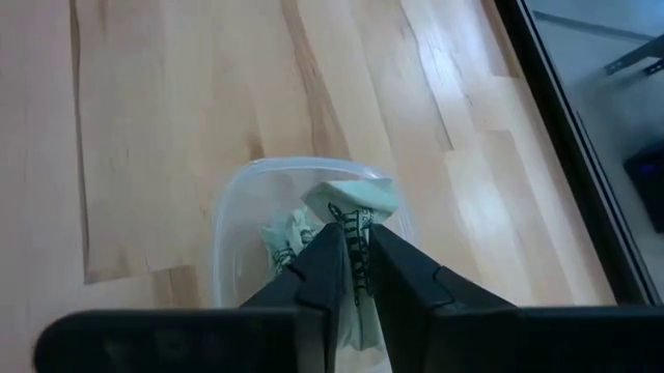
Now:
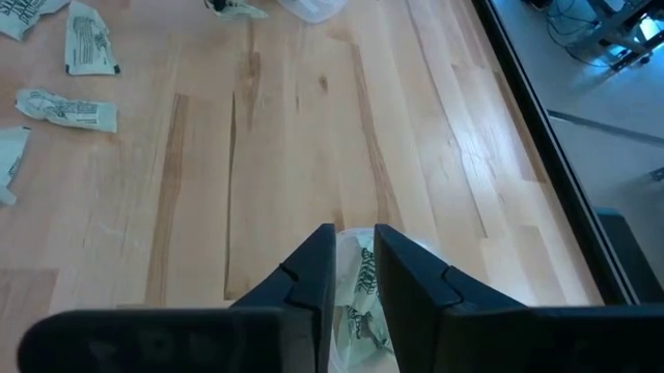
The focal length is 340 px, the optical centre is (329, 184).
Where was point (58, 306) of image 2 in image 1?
out of view
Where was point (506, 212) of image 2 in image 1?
[475, 117]
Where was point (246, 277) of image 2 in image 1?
[119, 246]
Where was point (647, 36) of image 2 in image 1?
out of view
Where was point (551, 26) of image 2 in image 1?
out of view
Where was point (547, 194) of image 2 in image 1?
[520, 90]
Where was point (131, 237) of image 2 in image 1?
out of view
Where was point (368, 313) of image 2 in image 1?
hidden
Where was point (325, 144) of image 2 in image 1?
[229, 43]
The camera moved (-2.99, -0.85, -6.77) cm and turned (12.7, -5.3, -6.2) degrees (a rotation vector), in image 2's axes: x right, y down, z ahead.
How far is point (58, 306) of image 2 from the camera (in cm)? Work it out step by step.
In image 1: out of view, so can't triangulate
Depth ≈ 17.4 cm
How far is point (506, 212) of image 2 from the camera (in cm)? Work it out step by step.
In image 1: (475, 117)
Lens distortion: small
With the camera's turn undone = (475, 117) rotated by (-12.7, 5.3, 6.2) degrees = (514, 210)
Parallax in x = 514 − 506 = 8 px, too small to triangulate
Depth ≈ 33.3 cm
